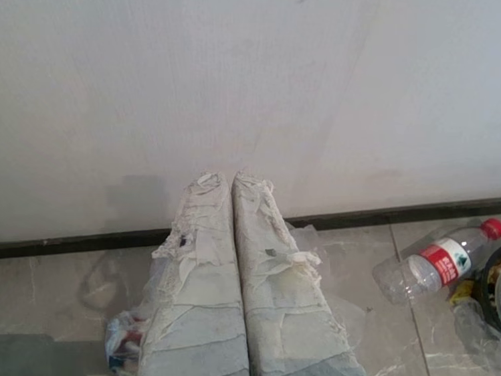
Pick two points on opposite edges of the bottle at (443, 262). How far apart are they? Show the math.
Real size ≈ 6.4 cm
Endpoints: (434, 241), (452, 281)
Size in the image = √((452 - 434)² + (281 - 241)²) = 44 px
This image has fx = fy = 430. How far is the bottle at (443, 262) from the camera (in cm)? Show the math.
Depth = focal length × real size / size in the image = 430 × 6.4 / 44 = 62.5 cm
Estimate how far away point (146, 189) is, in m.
0.593
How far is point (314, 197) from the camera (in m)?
0.653
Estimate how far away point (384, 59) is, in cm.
39.3
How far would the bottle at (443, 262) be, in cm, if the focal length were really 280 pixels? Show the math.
Depth = focal length × real size / size in the image = 280 × 6.4 / 44 = 40.7 cm
